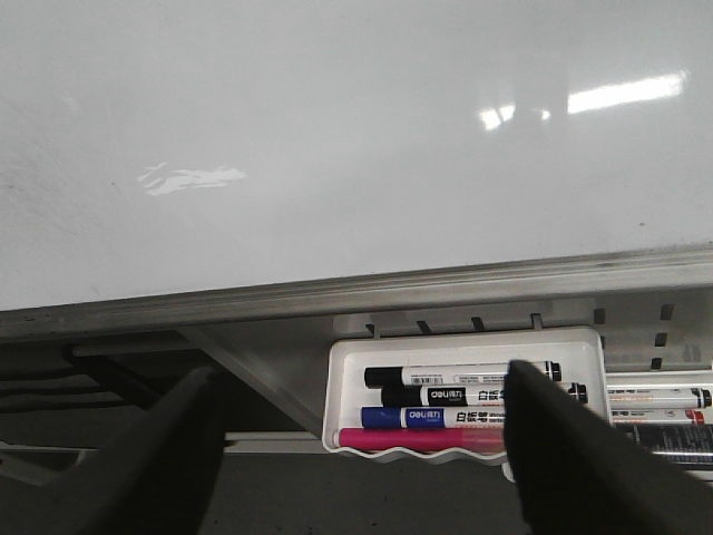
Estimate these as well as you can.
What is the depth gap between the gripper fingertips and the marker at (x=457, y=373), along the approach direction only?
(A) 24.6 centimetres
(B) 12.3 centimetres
A
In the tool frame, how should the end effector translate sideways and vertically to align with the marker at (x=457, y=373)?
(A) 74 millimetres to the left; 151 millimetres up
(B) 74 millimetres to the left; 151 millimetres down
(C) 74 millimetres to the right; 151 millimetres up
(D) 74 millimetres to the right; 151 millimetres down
D
